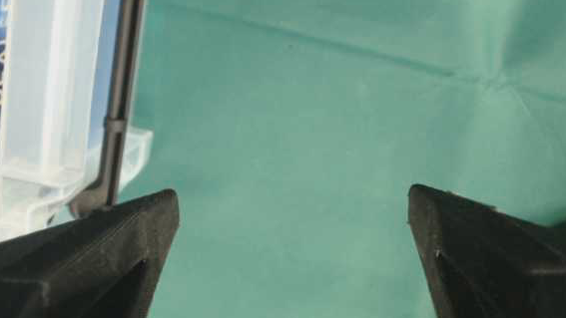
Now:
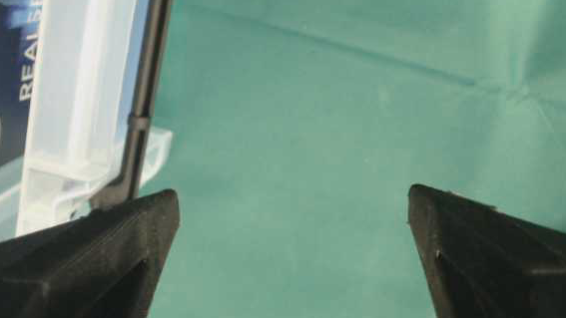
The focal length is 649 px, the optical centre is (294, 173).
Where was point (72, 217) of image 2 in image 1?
[51, 223]
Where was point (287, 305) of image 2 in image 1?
[275, 301]
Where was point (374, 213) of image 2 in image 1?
[358, 207]
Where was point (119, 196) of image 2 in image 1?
[99, 199]
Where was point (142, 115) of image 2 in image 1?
[118, 117]
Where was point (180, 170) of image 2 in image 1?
[162, 170]
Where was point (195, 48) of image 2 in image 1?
[172, 47]
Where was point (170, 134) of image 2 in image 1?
[150, 133]
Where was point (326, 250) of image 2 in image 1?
[311, 245]
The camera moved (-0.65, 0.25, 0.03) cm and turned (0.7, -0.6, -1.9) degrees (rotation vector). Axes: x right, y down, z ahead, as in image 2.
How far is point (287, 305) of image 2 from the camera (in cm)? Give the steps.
Same point in image 1: (275, 301)
Lens distortion: small
Corrected for the turn = (275, 301) rotated by (-0.7, 0.6, 1.9) degrees = (277, 309)
Parallax in x = 277 - 287 = -10 px
Pixels from centre = 277 - 294 = -17 px
Depth = (focal length × move right - pixels from centre × move ahead) / parallax = (649 × (-0.65) - (-17) × 0.03) / (-10) = (-421.85 - (-0.51)) / (-10) = -421.34 / (-10) = 42.1 cm
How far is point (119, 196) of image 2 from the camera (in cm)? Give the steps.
Same point in image 1: (99, 199)
Lens distortion: small
Corrected for the turn = (99, 199) rotated by (-0.7, 0.6, 1.9) degrees = (105, 200)
Parallax in x = 105 - 119 = -14 px
Pixels from centre = 105 - 294 = -189 px
Depth = (focal length × move right - pixels from centre × move ahead) / parallax = (649 × (-0.65) - (-189) × 0.03) / (-14) = (-421.85 - (-5.67)) / (-14) = -416.18 / (-14) = 29.7 cm
